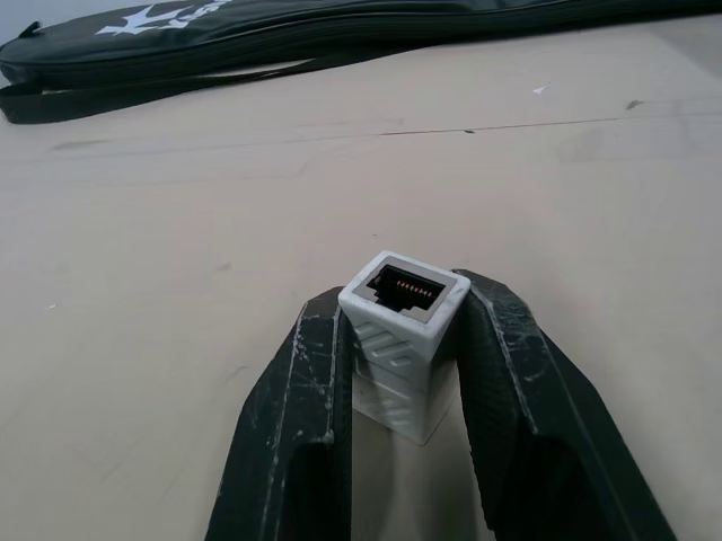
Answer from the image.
farther item, the white coupler at (403, 337) vs the surface at (325, 167) - The surface at (325, 167)
farther from lens, the surface at (179, 362) or the surface at (376, 143) - The surface at (376, 143)
the surface at (393, 428) camera distance - 9.5 centimetres
the surface at (351, 310) distance from viewpoint - 8.3 centimetres
camera-nearest of the surface at (197, 340) and the surface at (247, 419) - The surface at (247, 419)
the white coupler at (403, 337) / the surface at (351, 310) distance - 1.2 centimetres
